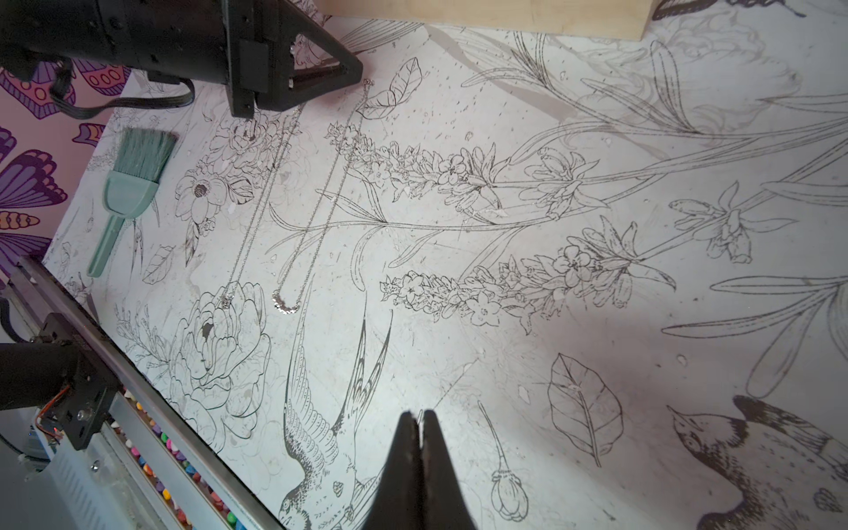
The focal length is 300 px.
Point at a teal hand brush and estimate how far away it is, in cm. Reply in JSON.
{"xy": [145, 149], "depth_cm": 38.4}
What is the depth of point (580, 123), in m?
0.189
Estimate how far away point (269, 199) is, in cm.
28.8
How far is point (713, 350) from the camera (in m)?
0.141
